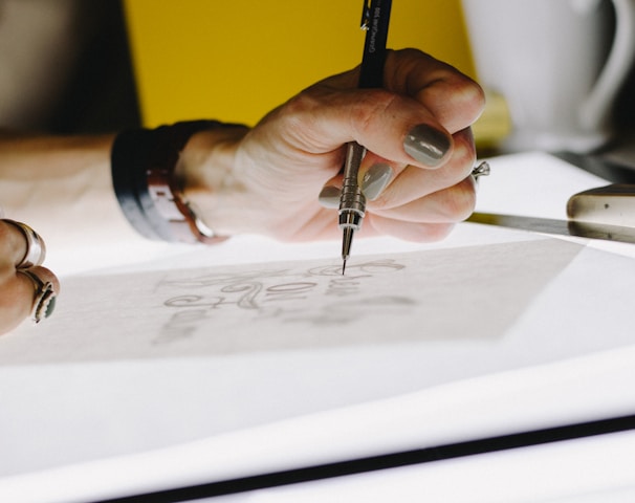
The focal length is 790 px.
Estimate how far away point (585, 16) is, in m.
0.397
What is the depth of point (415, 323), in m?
0.263
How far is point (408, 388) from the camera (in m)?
0.246
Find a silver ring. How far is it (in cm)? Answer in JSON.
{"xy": [41, 297], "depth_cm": 31.0}
